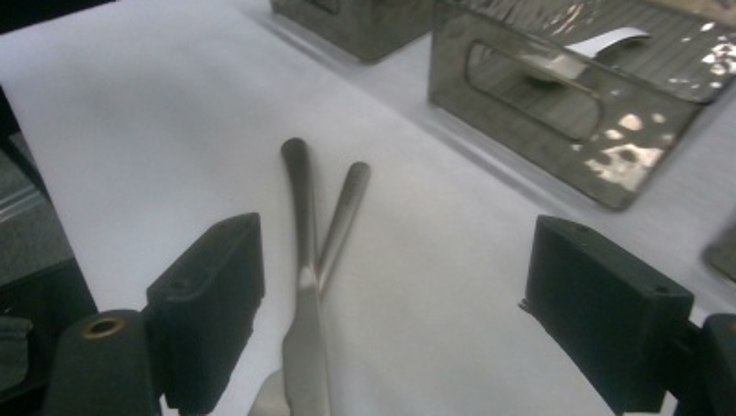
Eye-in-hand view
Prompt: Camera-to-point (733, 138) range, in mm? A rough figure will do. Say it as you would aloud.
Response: two hundred sixty millimetres

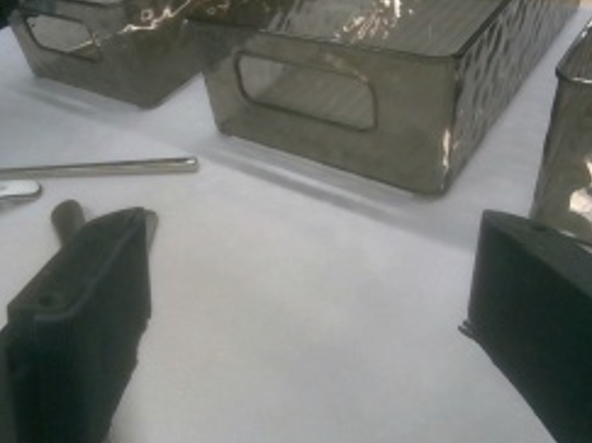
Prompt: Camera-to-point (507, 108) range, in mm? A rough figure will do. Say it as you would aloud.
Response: three hundred eighteen millimetres

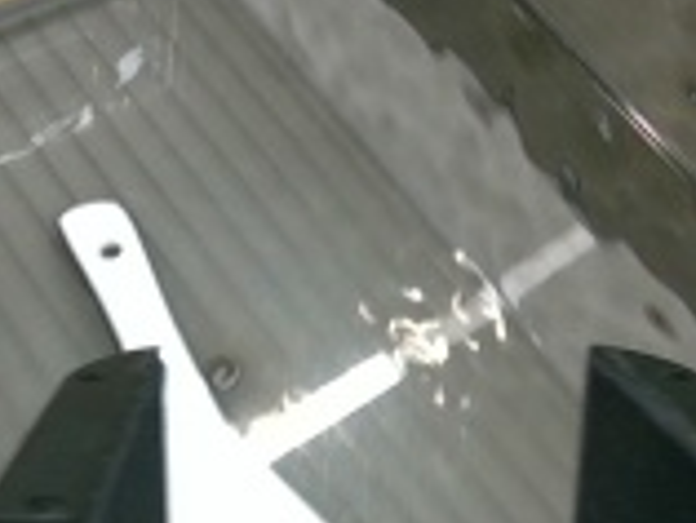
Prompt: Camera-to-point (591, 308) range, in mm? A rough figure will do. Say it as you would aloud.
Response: two hundred twenty-nine millimetres

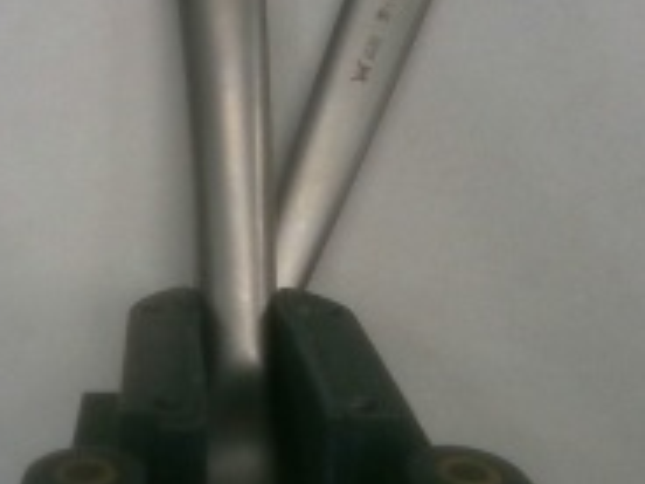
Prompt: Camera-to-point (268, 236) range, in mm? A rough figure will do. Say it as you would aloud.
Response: ninety-seven millimetres

